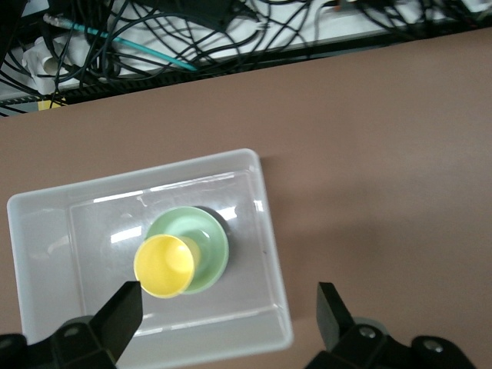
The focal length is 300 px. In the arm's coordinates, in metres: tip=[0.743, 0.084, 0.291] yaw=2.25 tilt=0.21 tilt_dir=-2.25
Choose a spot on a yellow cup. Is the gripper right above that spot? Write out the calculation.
Yellow cup: at (166, 260)
Going straight down, the gripper lands at: (251, 251)
Offset right in the picture ≈ -0.118 m
Offset up in the picture ≈ -0.009 m
Picture right, in the arm's axes = (cos(yaw), sin(yaw)) = (cos(2.25), sin(2.25)) = (-0.628, 0.778)
Picture up, in the arm's axes = (-sin(yaw), cos(yaw)) = (-0.778, -0.628)
Move = offset right × picture right + offset up × picture up = -0.118 × (-0.628, 0.778) + (-0.009) × (-0.778, -0.628) = (0.081, -0.086) m
New position = tip + move = (0.743, 0.084) + (0.081, -0.086) = (0.824, -0.002) m
Distance to move = √(0.081² + (-0.086)²) = 0.118 m
Lined up (within 0.02 m)? 0.118 ≥ 0.02, so no
